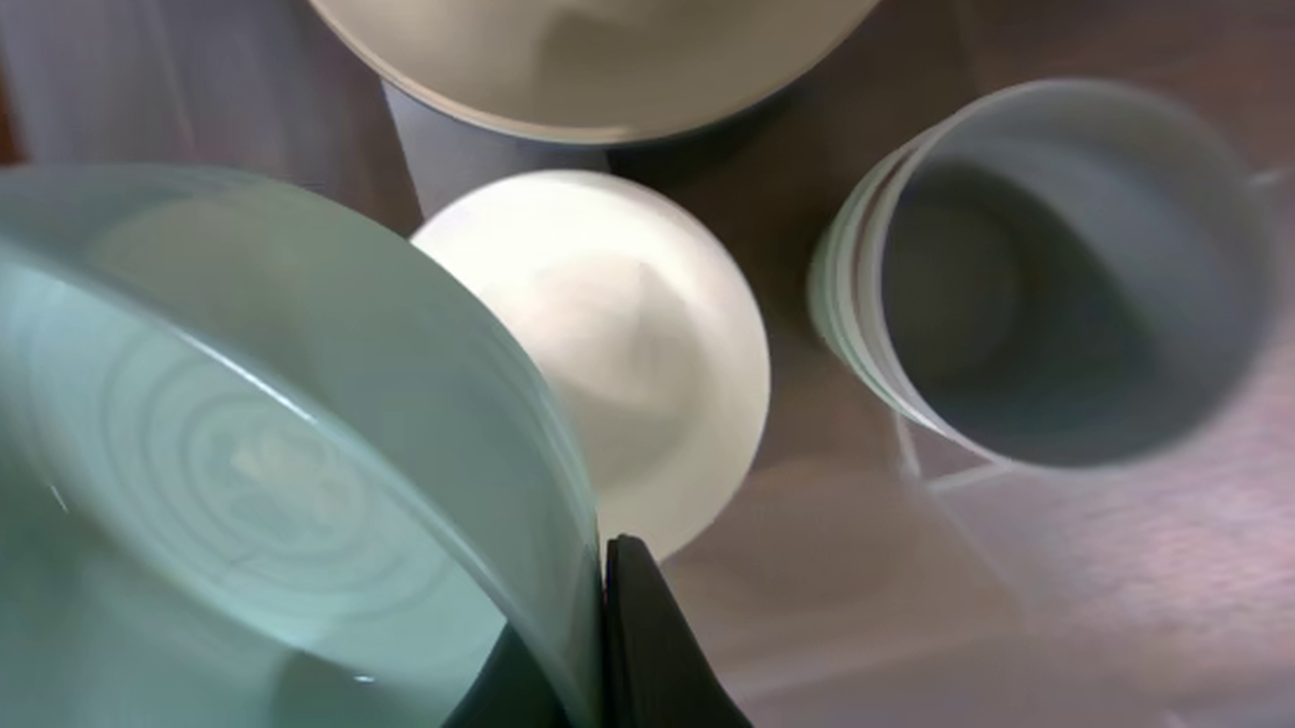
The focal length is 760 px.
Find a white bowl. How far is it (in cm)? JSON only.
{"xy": [605, 275], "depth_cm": 26.2}
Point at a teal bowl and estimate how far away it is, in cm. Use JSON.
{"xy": [226, 515], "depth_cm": 12.7}
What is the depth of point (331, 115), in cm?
29.3
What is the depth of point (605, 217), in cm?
23.6
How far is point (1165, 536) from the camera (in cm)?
27.5
